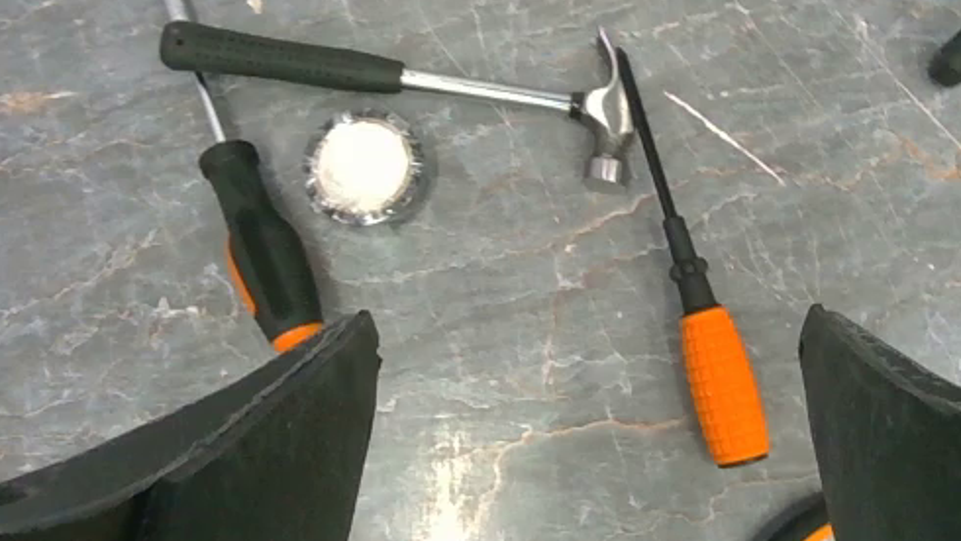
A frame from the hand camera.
If the robot exchanged the positions of the black-handled screwdriver located at (259, 253) and the orange-handled screwdriver located at (705, 344), would the black-handled screwdriver located at (259, 253) appear on the left or right of the orange-handled screwdriver located at (705, 344)?
right
If columns are counted from the image's left edge, is the black-handled screwdriver located at (259, 253)'s column number minus the orange-handled screwdriver located at (705, 344)'s negative or positive?
negative
